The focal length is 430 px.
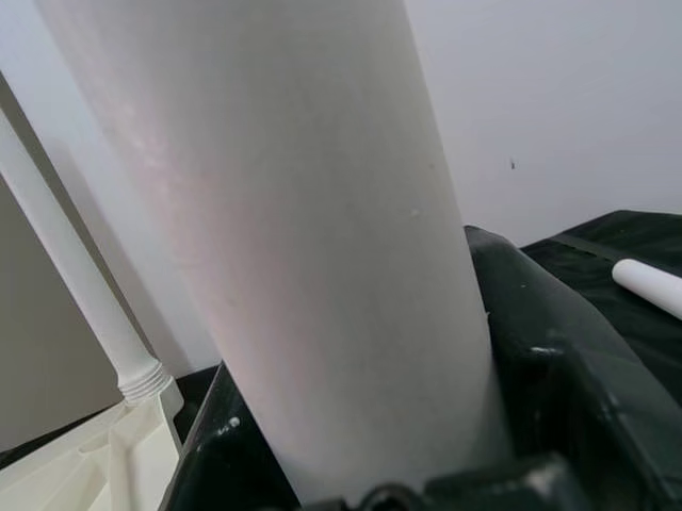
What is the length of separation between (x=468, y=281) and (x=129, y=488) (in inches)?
14.44

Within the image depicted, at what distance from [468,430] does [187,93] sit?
2.35 inches

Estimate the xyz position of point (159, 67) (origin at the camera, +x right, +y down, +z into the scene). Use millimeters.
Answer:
(-25, -24, 58)

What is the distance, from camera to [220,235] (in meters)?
0.062

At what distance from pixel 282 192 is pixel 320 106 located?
0.013 meters

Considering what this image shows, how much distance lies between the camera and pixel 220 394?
0.206ft

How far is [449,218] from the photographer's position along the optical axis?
0.062m

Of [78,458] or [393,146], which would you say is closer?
[393,146]

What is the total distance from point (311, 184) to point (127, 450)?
15.93 inches

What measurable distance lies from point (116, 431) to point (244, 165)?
425mm

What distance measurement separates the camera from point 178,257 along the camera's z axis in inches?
2.47

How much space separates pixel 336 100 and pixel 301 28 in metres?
0.010

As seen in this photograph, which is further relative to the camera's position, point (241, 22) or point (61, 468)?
point (61, 468)

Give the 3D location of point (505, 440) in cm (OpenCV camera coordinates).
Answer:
(2.3, 2.7, 6.1)

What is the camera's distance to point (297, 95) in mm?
59

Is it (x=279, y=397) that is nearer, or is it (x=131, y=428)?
(x=279, y=397)

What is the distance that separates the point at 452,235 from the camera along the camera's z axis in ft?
0.200

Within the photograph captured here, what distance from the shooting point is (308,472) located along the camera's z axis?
2.30 inches

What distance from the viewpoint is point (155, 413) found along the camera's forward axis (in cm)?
41.7

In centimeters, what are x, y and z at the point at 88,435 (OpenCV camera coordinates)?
(-23.1, 17.0, 38.9)

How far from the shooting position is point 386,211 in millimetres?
62
